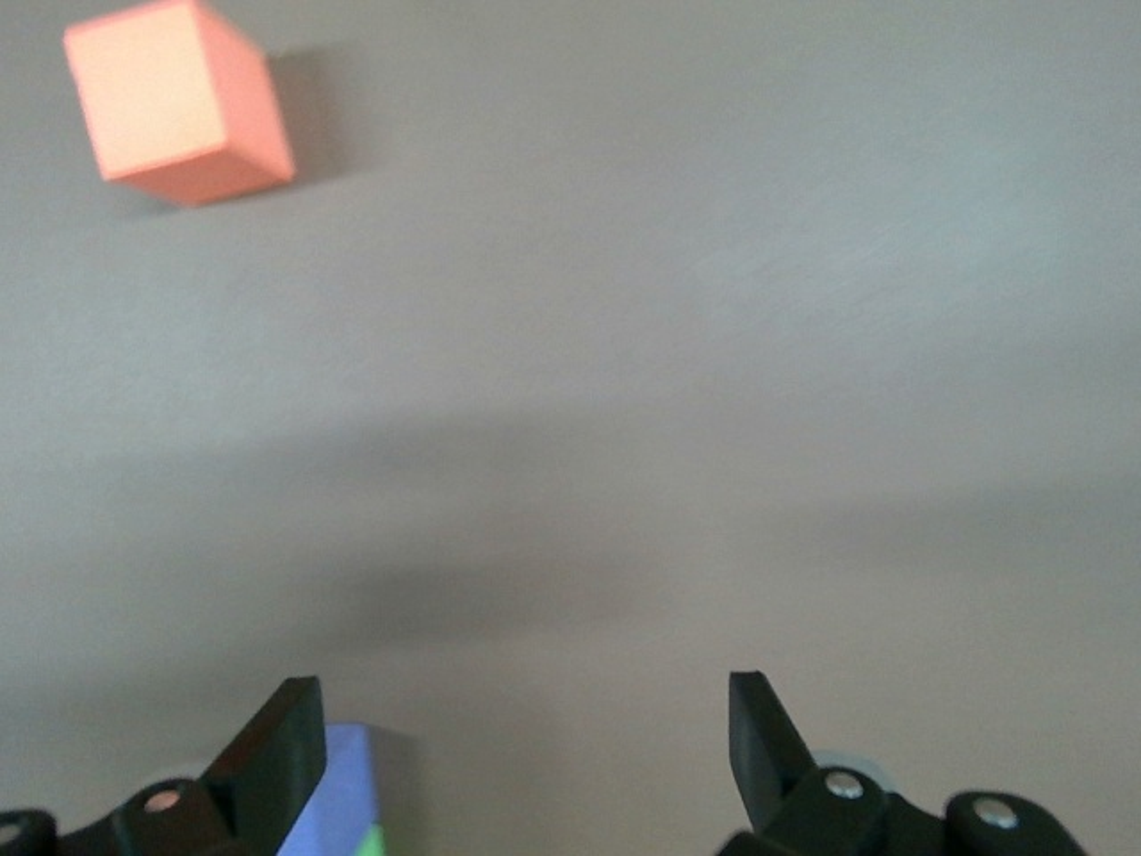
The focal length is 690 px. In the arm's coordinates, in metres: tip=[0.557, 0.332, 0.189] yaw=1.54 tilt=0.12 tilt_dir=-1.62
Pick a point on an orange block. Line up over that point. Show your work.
Orange block: at (175, 88)
Spot straight below the gripper: (595, 504)
Offset right in the picture ~ -0.167 m
Offset up in the picture ~ 0.189 m
Picture right, in the arm's axes = (cos(yaw), sin(yaw)) = (cos(1.54), sin(1.54)) = (0.031, 1.000)
Picture up, in the arm's axes = (-sin(yaw), cos(yaw)) = (-1.000, 0.031)
Move = offset right * picture right + offset up * picture up = -0.167 * (0.031, 1.000) + 0.189 * (-1.000, 0.031) = (-0.194, -0.161) m
Target = tip + move = (0.557, 0.332) + (-0.194, -0.161) = (0.363, 0.171) m
Distance to move = sqrt((-0.194)**2 + (-0.161)**2) = 0.252 m
Lined up to begin with (within 0.02 m)? 0.252 >= 0.02, so no
